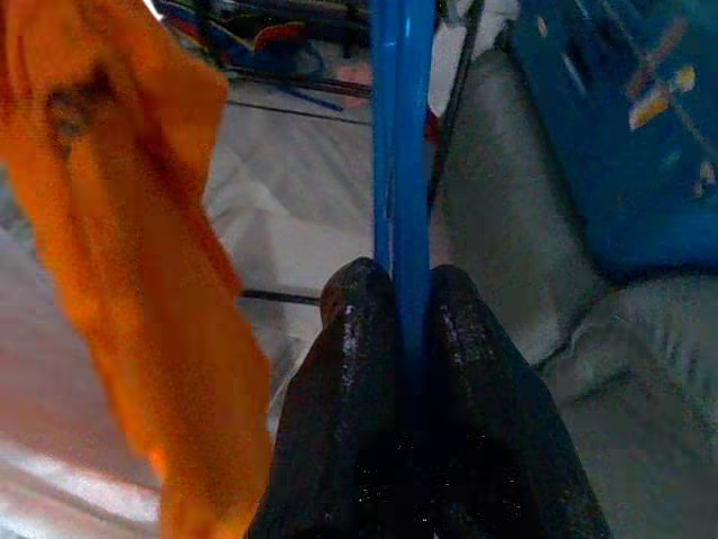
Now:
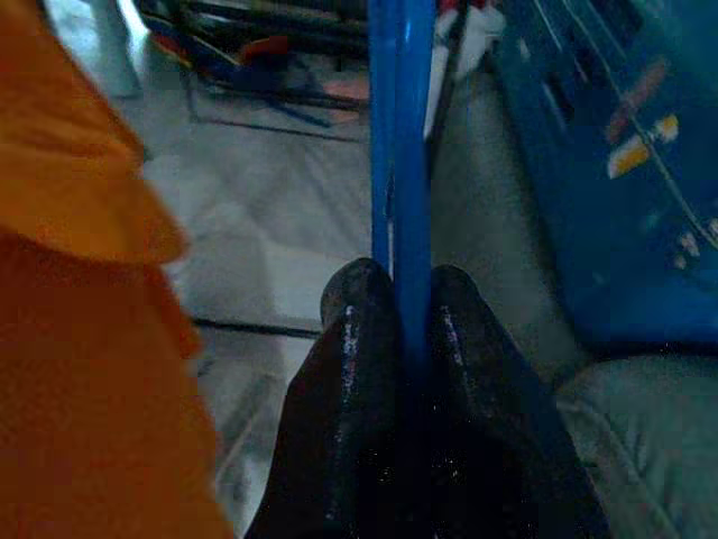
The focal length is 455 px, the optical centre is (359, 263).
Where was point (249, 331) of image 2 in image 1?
[273, 300]
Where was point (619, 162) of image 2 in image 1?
[640, 114]
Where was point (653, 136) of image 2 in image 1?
[672, 88]
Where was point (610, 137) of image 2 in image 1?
[631, 94]
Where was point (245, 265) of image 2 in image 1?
[267, 238]
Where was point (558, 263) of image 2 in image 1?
[581, 209]
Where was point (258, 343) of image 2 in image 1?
[282, 310]
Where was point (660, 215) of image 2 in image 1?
[677, 153]
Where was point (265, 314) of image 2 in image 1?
[288, 284]
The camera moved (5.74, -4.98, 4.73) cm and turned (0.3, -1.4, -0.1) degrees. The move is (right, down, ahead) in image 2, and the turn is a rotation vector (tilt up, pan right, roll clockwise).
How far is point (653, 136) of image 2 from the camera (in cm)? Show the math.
Same point in image 1: (672, 88)
Lens distortion: small
With the camera's turn undone = (672, 88) rotated by (-0.3, 1.4, 0.1) degrees = (688, 88)
Shift in y = 88 - 136 = -48 px
Pixels from centre = 88 - 263 = -175 px
Depth = (focal length · move down - pixels from centre · move ahead) / shift = (455 · (-4.98) - (-175) · 4.73) / (-48) = (-2265.9 - (-827.75)) / (-48) = -1438.15 / (-48) = 30.0 cm
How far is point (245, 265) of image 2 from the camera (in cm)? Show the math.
Same point in image 1: (267, 238)
Lens distortion: small
With the camera's turn undone = (267, 238) rotated by (-0.3, 1.4, 0.1) degrees = (279, 240)
Shift in x = 279 - 245 = 34 px
Pixels from centre = 279 - 359 = -80 px
Depth = (focal length · move right - pixels from centre · move ahead) / shift = (455 · 5.74 - (-80) · 4.73) / 34 = (2611.7 - (-378.4)) / 34 = 2990.1 / 34 = 87.9 cm
